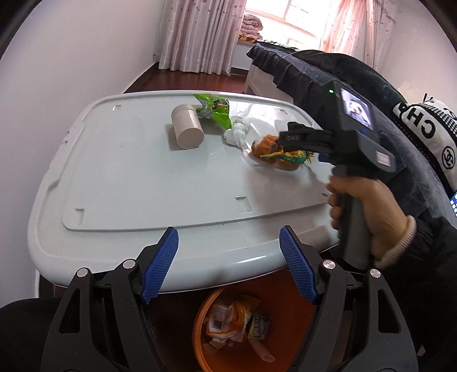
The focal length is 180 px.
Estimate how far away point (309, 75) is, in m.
0.547
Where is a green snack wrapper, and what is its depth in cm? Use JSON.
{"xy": [214, 110], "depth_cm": 29.8}
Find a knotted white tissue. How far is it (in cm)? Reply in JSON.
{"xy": [237, 133], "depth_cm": 30.3}
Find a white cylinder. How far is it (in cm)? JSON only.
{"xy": [187, 126], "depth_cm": 26.3}
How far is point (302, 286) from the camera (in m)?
0.074
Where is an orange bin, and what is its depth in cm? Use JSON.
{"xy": [240, 329], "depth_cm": 32.4}
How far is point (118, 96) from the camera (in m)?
0.349
